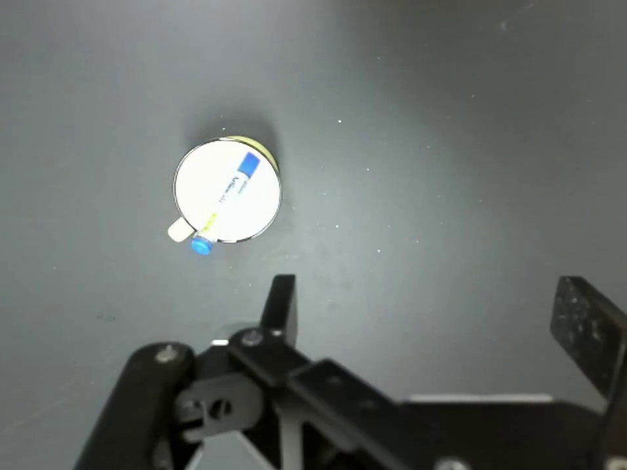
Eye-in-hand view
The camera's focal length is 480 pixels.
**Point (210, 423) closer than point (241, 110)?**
yes

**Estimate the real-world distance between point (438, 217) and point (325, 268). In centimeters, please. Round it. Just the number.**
14

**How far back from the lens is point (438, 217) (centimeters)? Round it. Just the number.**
54

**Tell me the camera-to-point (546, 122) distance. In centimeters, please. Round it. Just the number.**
51

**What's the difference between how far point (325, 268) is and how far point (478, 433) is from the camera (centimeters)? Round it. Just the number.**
47

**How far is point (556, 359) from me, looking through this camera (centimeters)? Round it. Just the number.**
60

